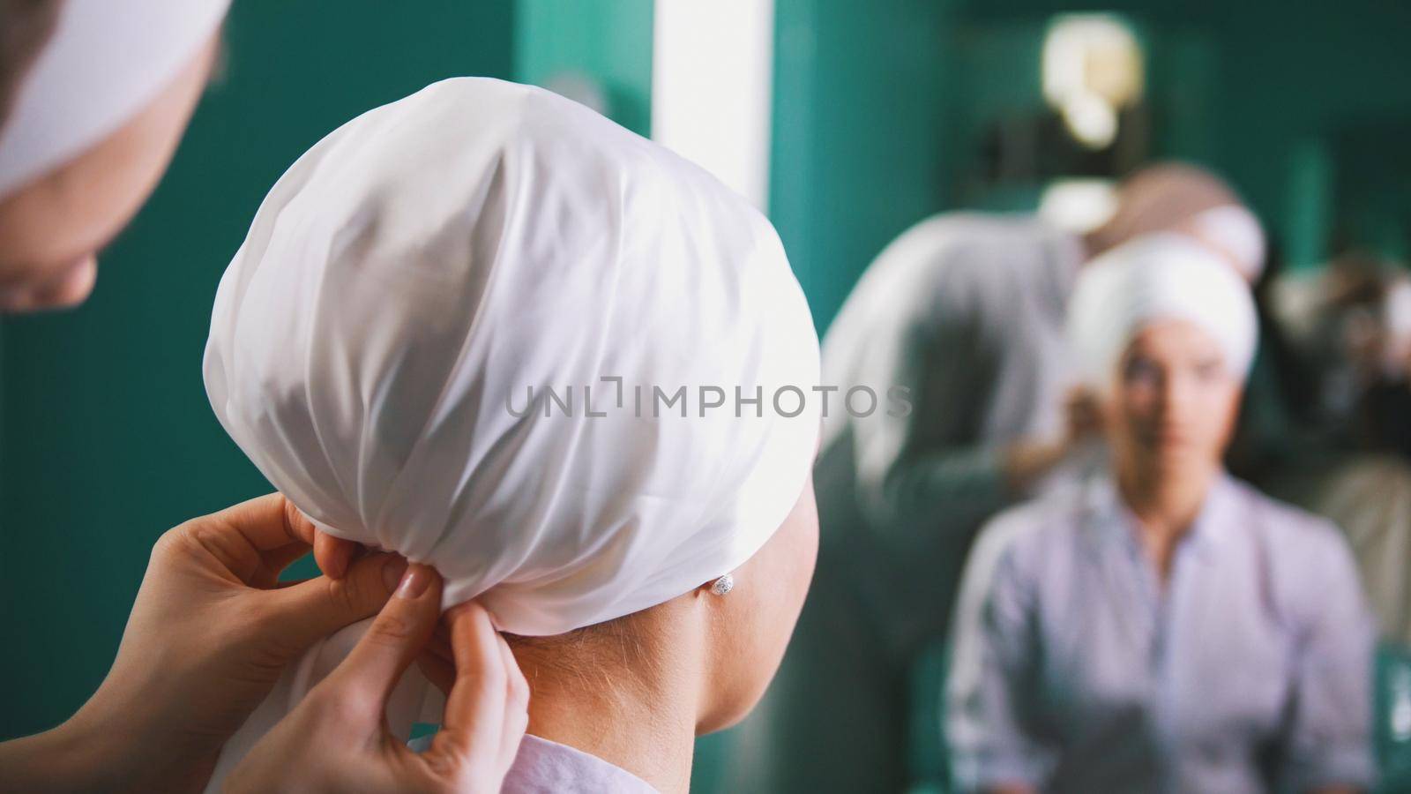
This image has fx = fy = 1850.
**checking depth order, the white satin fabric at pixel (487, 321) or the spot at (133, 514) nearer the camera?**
The white satin fabric at pixel (487, 321)

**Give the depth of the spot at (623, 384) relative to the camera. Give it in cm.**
About 68.6 cm

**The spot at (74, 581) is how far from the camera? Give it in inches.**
About 31.8 in

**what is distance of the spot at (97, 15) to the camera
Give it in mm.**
About 601 mm

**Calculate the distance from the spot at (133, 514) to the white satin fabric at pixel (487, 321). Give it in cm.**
About 25.4 cm

